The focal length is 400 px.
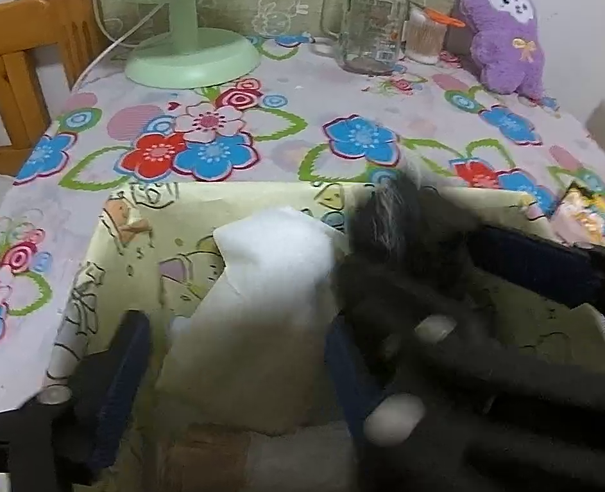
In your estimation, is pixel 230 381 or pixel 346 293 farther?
pixel 230 381

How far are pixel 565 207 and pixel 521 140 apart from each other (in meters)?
0.144

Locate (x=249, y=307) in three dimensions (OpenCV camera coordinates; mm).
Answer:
(-19, 22, 142)

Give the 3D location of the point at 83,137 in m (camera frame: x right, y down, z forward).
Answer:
(-0.211, -0.105, 0.331)

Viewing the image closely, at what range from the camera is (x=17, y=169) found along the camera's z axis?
0.608 meters

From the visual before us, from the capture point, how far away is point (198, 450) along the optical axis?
0.458 feet

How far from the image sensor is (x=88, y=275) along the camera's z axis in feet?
0.384

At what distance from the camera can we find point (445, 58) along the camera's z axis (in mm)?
556

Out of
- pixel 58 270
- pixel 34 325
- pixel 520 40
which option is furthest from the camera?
pixel 520 40

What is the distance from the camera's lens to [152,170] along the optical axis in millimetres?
305

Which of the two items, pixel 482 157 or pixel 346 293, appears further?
pixel 482 157

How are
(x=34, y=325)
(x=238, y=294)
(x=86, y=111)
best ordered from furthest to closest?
(x=86, y=111), (x=34, y=325), (x=238, y=294)

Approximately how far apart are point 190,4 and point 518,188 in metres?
0.413

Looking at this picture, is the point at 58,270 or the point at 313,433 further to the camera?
the point at 58,270

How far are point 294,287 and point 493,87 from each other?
19.72 inches

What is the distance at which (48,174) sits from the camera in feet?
0.956

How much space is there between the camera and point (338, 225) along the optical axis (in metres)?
0.165

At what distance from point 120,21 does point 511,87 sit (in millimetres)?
593

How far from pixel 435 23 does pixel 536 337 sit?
47.0 centimetres

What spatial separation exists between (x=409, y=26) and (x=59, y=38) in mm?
528

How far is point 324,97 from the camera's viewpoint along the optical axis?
1.350ft

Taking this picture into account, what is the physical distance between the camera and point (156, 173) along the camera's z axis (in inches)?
11.93

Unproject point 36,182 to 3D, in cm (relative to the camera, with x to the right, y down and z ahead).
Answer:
(-22.8, -5.3, 28.3)
